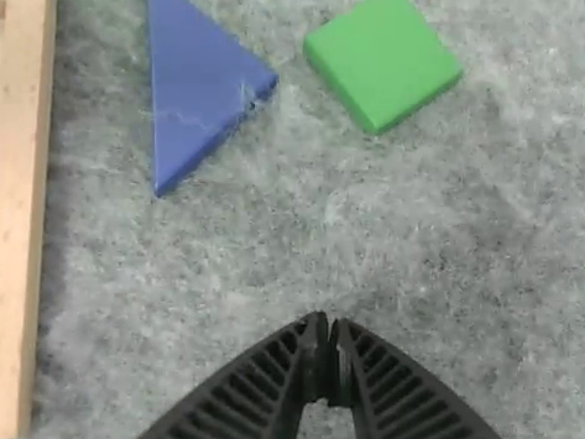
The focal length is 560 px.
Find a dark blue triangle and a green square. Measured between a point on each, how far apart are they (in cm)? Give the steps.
Dark blue triangle: at (192, 82), depth ≈ 16.2 cm
Green square: at (385, 58), depth ≈ 17.4 cm
Gap across the image ≈ 5.7 cm
Depth gap = 17.4 - 16.2 = 1.2 cm
Straight-line distance = sqrt(gap across the image^2 + depth gap^2) = sqrt(5.7^2 + 1.2^2) = 5.8 cm
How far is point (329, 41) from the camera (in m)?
0.173
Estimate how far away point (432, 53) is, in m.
0.178
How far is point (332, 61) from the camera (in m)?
0.171
